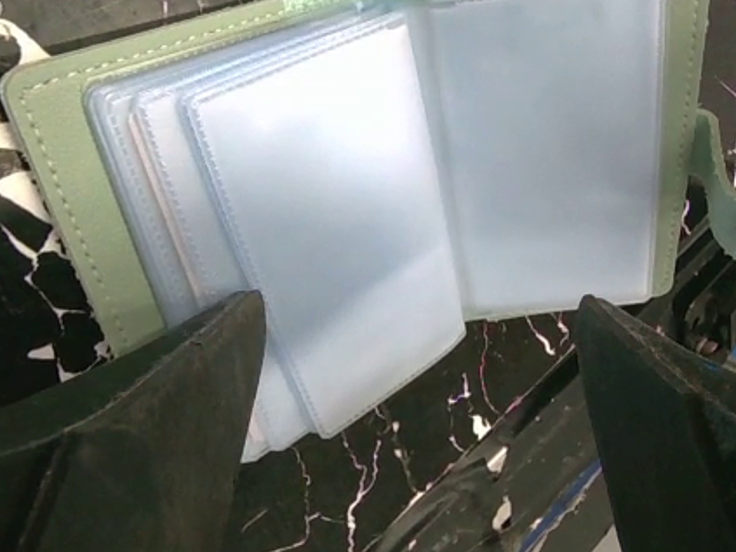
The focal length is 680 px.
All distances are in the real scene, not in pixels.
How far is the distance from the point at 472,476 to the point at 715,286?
0.17 meters

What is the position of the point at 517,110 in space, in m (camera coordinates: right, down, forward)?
(0.037, -0.040, 0.162)

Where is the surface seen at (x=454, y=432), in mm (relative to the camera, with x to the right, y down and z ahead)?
(31, 55, 241)

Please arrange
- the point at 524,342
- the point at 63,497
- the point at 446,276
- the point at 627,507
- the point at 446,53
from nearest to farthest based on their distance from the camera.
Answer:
the point at 63,497 < the point at 627,507 < the point at 446,53 < the point at 446,276 < the point at 524,342

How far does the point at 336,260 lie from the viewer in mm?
162

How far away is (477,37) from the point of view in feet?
0.51

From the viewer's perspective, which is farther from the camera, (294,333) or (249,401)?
(294,333)

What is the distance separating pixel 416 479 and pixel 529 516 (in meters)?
0.09

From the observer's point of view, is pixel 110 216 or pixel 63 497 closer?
pixel 63 497

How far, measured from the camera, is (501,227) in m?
0.18

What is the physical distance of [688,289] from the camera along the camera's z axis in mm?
327

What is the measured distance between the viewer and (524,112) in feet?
0.53

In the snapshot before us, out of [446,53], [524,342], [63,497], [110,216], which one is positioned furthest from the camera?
[524,342]

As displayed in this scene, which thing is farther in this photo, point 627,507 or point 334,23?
point 334,23

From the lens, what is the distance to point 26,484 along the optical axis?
6.5 cm

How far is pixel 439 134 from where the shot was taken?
0.17 metres

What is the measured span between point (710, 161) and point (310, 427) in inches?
4.70

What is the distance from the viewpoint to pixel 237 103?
0.446 feet

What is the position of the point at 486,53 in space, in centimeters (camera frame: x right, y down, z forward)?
(2.8, -5.3, 15.6)

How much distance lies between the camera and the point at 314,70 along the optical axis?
14.4 cm

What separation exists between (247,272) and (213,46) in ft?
0.16

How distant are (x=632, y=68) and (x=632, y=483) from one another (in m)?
0.09

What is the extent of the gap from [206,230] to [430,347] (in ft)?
0.25
